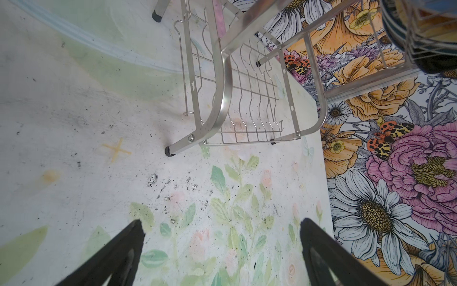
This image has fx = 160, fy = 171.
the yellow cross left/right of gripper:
left
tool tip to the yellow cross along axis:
5in
